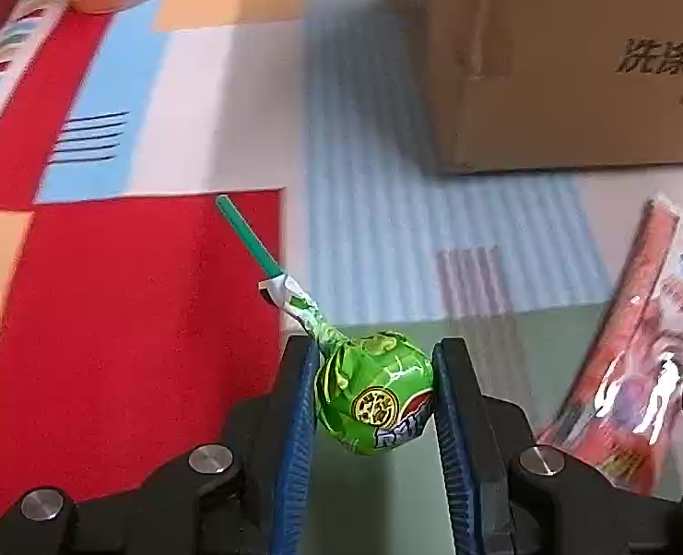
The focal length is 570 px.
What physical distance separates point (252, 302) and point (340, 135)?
0.077 metres

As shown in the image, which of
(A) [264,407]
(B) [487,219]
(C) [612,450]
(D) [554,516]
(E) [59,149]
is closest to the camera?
(D) [554,516]

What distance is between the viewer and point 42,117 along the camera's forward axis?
22.4 cm

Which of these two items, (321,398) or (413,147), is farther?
(413,147)

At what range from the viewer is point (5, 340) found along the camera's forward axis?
0.164 metres

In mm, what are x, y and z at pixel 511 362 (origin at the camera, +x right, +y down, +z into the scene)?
(49, 26, 160)

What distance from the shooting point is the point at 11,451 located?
14.4 centimetres

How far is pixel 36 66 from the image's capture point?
245 mm

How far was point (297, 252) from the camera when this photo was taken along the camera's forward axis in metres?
0.183

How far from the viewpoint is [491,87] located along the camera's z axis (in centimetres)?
15.8

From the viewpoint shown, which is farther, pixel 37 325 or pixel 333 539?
pixel 37 325

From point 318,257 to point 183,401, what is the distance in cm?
6.2

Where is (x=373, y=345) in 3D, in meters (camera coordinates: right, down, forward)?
(0.006, 0.014, 0.113)

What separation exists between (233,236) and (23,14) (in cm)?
23.0

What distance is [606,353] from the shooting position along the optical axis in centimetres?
15.0

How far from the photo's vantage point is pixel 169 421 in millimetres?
153

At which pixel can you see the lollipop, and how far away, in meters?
(373,394), 0.106 meters

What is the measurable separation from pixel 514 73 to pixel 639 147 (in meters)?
0.067
